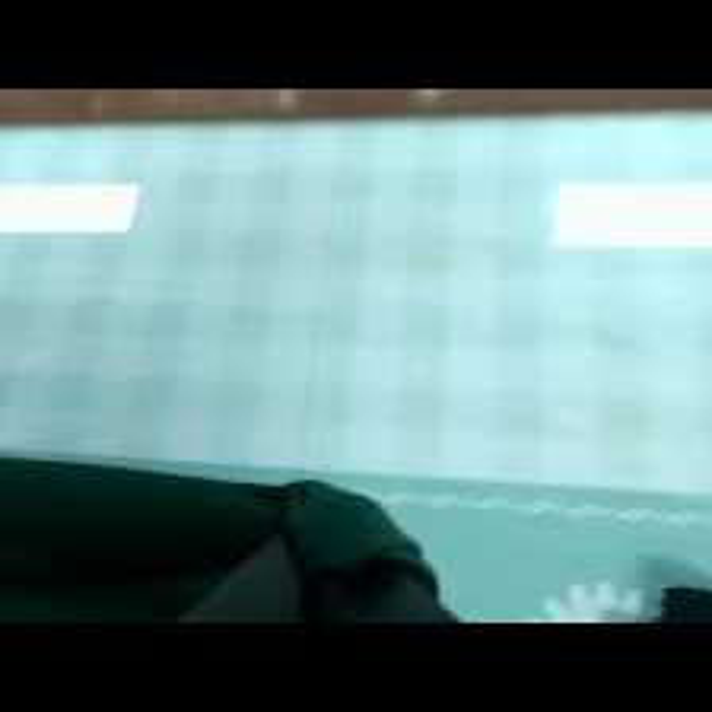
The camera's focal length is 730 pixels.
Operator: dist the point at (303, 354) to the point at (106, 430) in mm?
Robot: around 185 millimetres
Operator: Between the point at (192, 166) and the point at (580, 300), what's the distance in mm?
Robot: around 389 millimetres
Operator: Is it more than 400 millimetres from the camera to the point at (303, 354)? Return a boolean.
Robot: true
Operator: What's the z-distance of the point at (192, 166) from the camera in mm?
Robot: around 722 millimetres
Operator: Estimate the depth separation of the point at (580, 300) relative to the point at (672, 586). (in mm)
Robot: around 91 millimetres
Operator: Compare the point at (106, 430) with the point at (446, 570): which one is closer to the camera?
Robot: the point at (446, 570)
